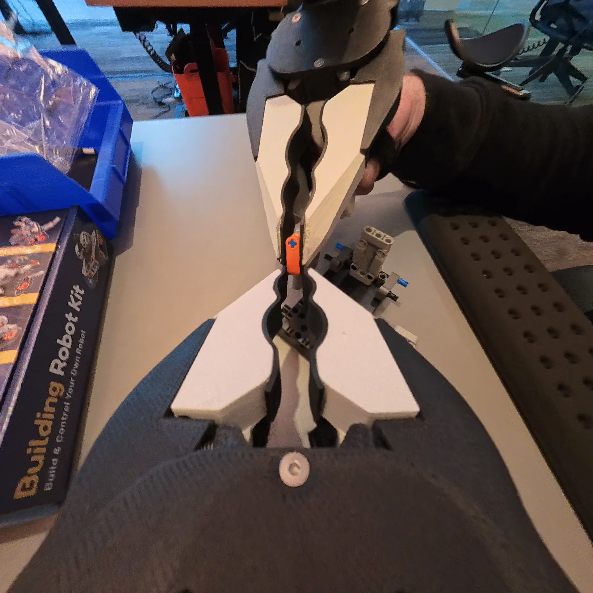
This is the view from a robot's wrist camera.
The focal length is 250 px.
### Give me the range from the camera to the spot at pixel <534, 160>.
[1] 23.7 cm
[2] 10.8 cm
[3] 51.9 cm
[1] 23.7 cm

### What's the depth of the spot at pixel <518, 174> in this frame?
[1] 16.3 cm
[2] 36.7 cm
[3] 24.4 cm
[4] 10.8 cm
[3] 24.4 cm

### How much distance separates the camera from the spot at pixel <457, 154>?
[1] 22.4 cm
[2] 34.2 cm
[1] 22.4 cm

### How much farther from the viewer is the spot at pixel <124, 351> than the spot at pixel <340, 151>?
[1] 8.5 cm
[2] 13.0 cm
[1] 8.5 cm

